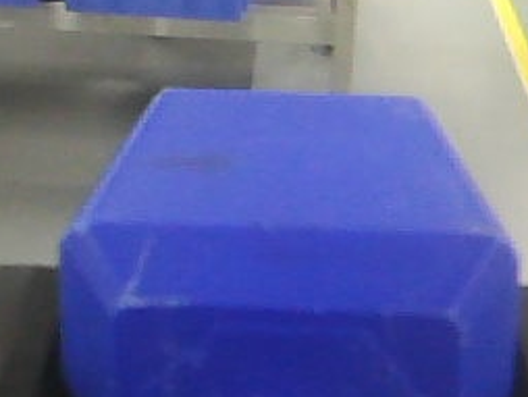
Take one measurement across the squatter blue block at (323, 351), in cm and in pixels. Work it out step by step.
Real size ≈ 4.2 cm
Edges: (63, 351), (514, 351)
Size in the image = 514 − 63 = 451 px
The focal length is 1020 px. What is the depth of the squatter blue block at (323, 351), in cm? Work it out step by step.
Distance = focal length × real size / size in the image = 1020 × 4.2 / 451 = 9.5 cm
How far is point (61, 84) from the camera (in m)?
2.36
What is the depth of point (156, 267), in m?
0.09
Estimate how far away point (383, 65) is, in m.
2.55
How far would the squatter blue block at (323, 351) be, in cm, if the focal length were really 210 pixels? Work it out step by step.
Distance = focal length × real size / size in the image = 210 × 4.2 / 451 = 2.0 cm
